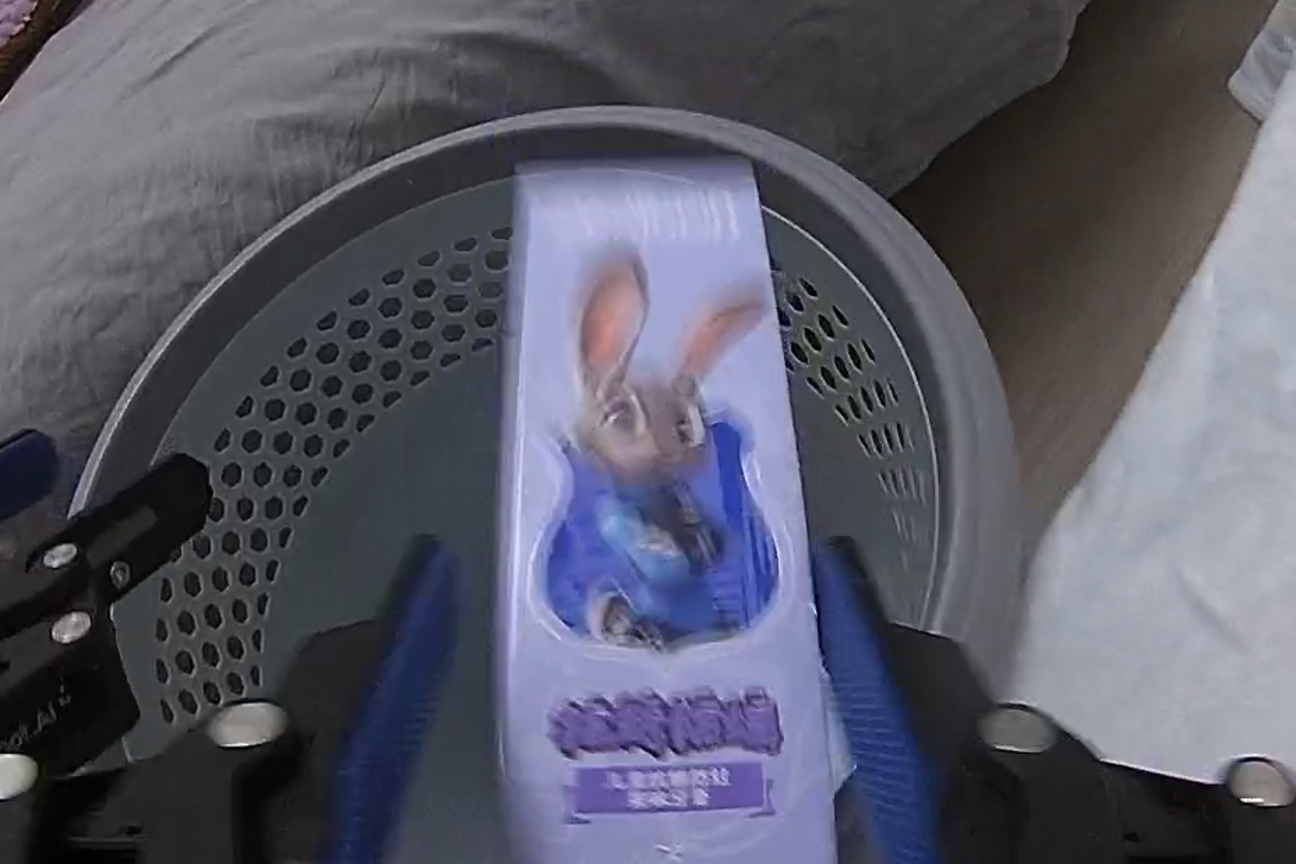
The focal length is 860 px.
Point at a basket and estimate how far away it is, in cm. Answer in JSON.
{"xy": [336, 367], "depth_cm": 30.9}
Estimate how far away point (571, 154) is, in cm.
26.8
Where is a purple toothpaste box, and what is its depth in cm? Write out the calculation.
Pixel: (663, 702)
Edge pixels: (500, 641), (815, 629)
Span in the image = √((815 - 500)² + (641 - 629)²) = 315 px
True span ≈ 4.1 cm
Distance = focal length · true span / span in the image = 860 · 4.1 / 315 = 11.2 cm
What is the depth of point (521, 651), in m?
0.108
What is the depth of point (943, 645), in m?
0.093
